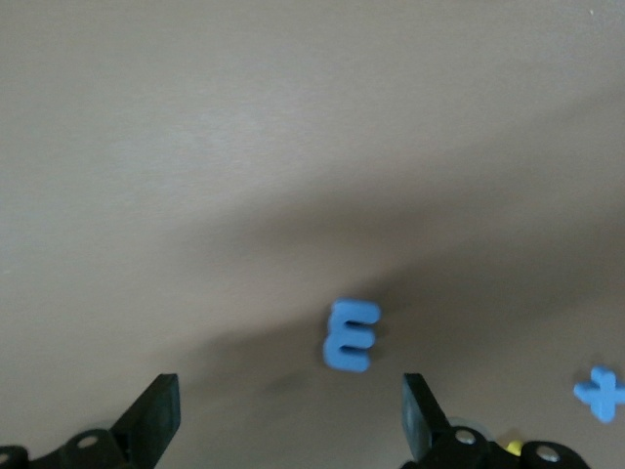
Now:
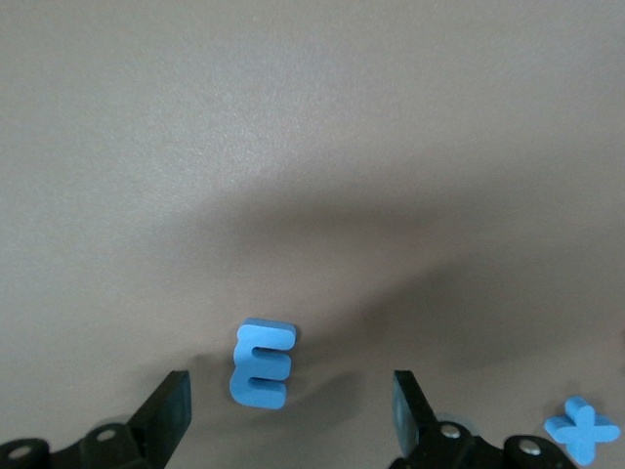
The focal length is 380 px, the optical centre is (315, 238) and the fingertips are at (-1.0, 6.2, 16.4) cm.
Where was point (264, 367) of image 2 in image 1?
[353, 337]
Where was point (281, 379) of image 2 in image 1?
[366, 347]
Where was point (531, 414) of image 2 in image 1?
[562, 380]
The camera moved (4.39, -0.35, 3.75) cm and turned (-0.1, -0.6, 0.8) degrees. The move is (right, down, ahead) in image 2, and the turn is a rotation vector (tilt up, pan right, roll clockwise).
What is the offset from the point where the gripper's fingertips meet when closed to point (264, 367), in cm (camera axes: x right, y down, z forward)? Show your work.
Same point in image 1: (353, 337)
Lens distortion: small
Corrected for the turn = (353, 337) rotated by (0.1, 0.6, -0.8) degrees = (358, 336)
Shift in x = 358 − 264 = 94 px
Pixels from centre = 358 − 315 = 43 px
Depth = (focal length × move right − pixels from centre × move ahead) / shift = (380 × 4.39 − 43 × 3.75) / 94 = (1668.2 − 161.25) / 94 = 1506.95 / 94 = 16.0 cm
Right of the camera = (x − centre x) × depth / focal length = (264 − 315) × 16.0 / 380 = -2.1 cm
Down from the camera = (y − centre y) × depth / focal length = (367 − 238) × 16.0 / 380 = 5.4 cm
From the fingertips = (right, down, depth) − fingertips = (-2.1, 5.4, 16.0) − (-1.0, 6.2, 16.4) = (-1.1, -0.8, -0.4) cm
If I closed now, would that point be between the fingertips? yes
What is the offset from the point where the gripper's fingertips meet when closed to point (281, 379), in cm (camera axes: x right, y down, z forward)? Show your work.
Same point in image 1: (366, 347)
Lens distortion: small
Corrected for the turn = (366, 347) rotated by (0.1, 0.6, -0.8) degrees = (372, 346)
Shift in x = 372 − 281 = 91 px
Pixels from centre = 372 − 315 = 57 px
Depth = (focal length × move right − pixels from centre × move ahead) / shift = (380 × 4.39 − 57 × 3.75) / 91 = (1668.2 − 213.75) / 91 = 1454.45 / 91 = 16.0 cm
Right of the camera = (x − centre x) × depth / focal length = (281 − 315) × 16.0 / 380 = -1.4 cm
Down from the camera = (y − centre y) × depth / focal length = (379 − 238) × 16.0 / 380 = 5.9 cm
From the fingertips = (right, down, depth) − fingertips = (-1.4, 5.9, 16.0) − (-1.0, 6.2, 16.4) = (-0.4, -0.3, -0.4) cm
If I closed now, would that point be between the fingertips? yes
